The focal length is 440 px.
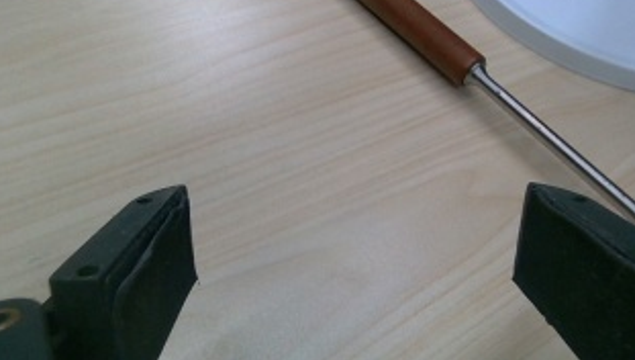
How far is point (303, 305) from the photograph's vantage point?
15.2cm

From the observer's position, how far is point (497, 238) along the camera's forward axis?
17.4 cm

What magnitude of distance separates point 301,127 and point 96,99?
91 mm

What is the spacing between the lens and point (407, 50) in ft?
0.756

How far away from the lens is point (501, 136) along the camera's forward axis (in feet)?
0.670

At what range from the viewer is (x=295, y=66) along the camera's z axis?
216 millimetres

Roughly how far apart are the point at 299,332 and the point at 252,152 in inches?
3.00

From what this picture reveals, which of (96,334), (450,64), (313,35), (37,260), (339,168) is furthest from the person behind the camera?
(313,35)

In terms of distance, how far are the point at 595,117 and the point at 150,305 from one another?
8.78 inches

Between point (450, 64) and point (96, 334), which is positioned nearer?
point (96, 334)

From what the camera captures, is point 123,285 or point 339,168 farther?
point 339,168

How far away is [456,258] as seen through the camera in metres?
0.168

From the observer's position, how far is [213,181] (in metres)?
0.176

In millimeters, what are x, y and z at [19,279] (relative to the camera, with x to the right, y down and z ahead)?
(-101, 34, 147)

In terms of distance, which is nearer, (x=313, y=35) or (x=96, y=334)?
(x=96, y=334)

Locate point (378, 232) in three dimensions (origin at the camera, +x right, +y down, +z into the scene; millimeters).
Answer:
(24, 20, 171)

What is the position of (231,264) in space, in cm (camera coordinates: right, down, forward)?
(-3.1, 3.0, 15.8)

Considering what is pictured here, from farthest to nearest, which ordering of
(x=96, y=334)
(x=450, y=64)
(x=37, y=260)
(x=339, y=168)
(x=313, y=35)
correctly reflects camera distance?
(x=313, y=35), (x=450, y=64), (x=339, y=168), (x=37, y=260), (x=96, y=334)

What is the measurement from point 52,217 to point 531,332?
0.583 ft

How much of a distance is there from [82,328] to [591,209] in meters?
0.091

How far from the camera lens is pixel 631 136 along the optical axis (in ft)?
0.698

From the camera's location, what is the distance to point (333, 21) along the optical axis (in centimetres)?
23.7

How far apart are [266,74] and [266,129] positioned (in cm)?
3.4
